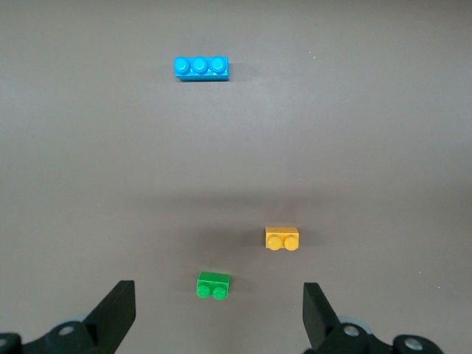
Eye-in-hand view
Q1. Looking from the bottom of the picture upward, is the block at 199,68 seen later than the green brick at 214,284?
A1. Yes

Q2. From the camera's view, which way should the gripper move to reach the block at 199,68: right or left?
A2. Left

